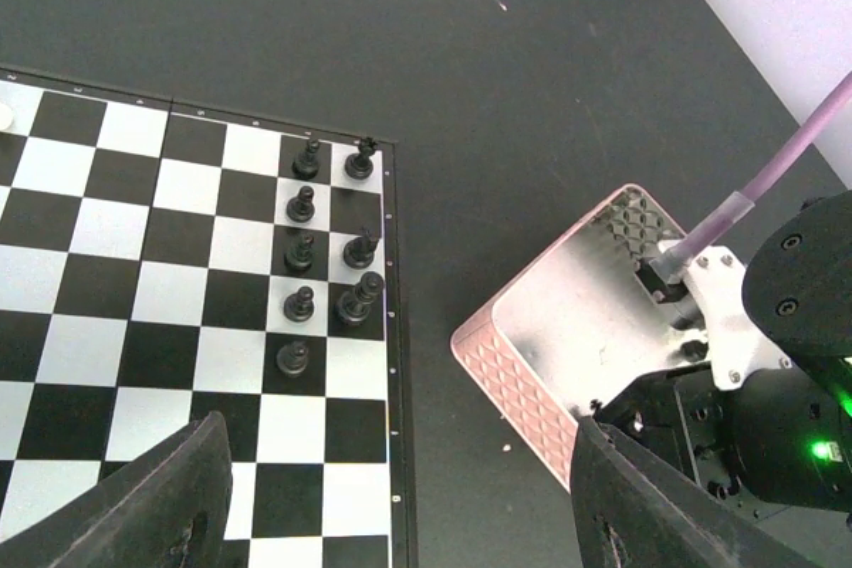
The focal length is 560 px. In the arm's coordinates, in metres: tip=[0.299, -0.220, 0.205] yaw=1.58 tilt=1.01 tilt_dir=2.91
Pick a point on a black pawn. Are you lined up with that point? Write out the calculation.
Black pawn: at (291, 359)
Where the gripper would land if it went straight down: (263, 525)
Gap right in the picture ≈ 0.003 m
Gap up in the picture ≈ 0.072 m
Picture right, in the arm's axes = (cos(yaw), sin(yaw)) = (cos(1.58), sin(1.58)) = (-0.009, 1.000)
Picture up, in the arm's axes = (-sin(yaw), cos(yaw)) = (-1.000, -0.009)
Move = gap right · picture right + gap up · picture up = 0.003 · (-0.009, 1.000) + 0.072 · (-1.000, -0.009) = (-0.072, 0.002) m
Target = tip + move = (0.299, -0.220) + (-0.072, 0.002) = (0.227, -0.218) m
Length of the move = √((-0.072)² + 0.002²) = 0.072 m
Lined up (within 0.02 m)? 0.072 ≥ 0.02, so no
